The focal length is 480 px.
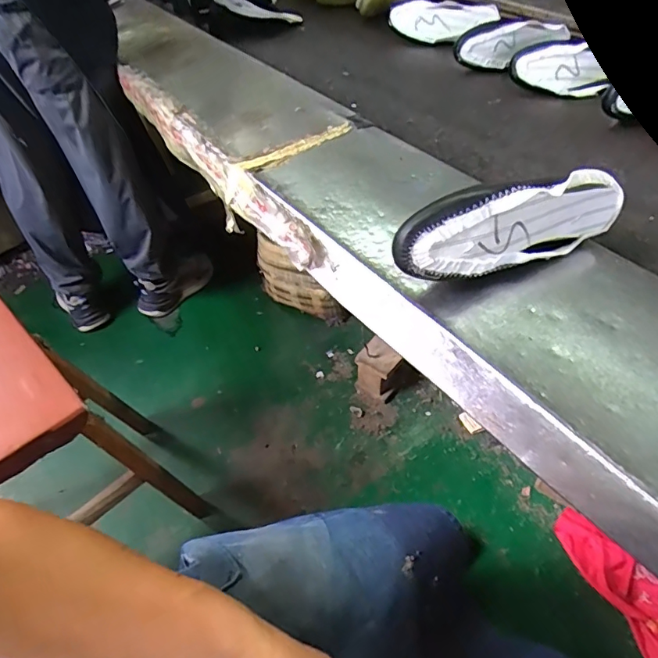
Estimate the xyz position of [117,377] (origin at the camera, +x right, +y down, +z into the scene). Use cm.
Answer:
(-60.4, 14.0, 137.7)

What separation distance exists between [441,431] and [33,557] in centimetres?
97.4

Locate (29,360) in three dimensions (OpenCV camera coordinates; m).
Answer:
(-0.410, 0.043, 0.660)

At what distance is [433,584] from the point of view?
48.3cm

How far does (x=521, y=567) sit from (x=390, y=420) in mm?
412

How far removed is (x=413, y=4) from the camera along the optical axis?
1146 mm

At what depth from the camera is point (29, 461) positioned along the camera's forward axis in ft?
1.972

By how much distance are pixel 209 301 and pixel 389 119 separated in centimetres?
83.6

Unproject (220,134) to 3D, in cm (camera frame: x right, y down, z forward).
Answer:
(-17.1, -30.6, 76.0)

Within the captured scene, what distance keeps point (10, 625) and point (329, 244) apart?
0.419 metres

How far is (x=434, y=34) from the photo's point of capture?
111.7 cm

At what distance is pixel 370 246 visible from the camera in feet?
1.776

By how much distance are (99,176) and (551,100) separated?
0.978 meters

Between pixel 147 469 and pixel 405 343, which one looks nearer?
pixel 405 343

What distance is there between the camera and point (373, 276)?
1.645 feet

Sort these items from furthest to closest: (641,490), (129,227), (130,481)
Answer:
(129,227) → (130,481) → (641,490)

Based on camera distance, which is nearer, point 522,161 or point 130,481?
point 522,161

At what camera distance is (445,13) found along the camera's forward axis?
1.103 metres

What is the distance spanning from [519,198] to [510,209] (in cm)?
1.2

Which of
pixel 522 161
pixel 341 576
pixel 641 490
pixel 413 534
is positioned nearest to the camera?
pixel 641 490

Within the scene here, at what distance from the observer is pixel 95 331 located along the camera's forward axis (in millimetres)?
1418

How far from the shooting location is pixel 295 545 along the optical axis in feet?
1.532
